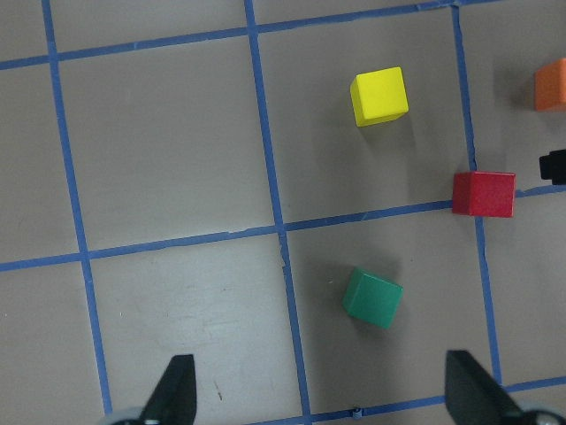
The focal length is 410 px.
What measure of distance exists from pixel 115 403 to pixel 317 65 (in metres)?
0.479

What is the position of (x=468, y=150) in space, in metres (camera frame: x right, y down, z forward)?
(0.222, -0.077, 0.498)

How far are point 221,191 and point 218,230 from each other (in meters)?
0.047

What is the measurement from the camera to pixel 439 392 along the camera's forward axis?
19.95 inches

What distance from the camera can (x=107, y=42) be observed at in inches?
19.23

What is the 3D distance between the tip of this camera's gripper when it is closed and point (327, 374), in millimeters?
373

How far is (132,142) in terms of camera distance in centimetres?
49.2

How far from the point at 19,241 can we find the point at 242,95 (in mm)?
323

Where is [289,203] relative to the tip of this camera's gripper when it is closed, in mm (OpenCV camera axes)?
(-7, -71, 337)

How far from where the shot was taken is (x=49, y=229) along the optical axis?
494mm

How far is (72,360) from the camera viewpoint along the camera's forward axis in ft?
1.640

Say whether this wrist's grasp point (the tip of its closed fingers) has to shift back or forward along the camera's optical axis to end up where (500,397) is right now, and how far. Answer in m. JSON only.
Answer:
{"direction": "back", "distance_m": 0.046}

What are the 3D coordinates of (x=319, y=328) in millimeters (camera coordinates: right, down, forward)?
(42, 140, 502)

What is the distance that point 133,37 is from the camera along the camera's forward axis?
489mm

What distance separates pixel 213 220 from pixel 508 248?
0.363 m

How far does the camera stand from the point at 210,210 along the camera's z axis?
19.53 inches

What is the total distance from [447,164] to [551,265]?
7.10 inches

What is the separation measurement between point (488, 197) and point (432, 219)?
0.071m

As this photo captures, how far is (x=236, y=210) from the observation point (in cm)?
49.7

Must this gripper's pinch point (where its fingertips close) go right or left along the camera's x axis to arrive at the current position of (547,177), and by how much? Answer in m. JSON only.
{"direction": "right", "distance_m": 0.201}

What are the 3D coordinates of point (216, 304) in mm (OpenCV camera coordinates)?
(-84, 110, 500)

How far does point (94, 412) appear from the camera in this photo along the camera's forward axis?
1.648ft
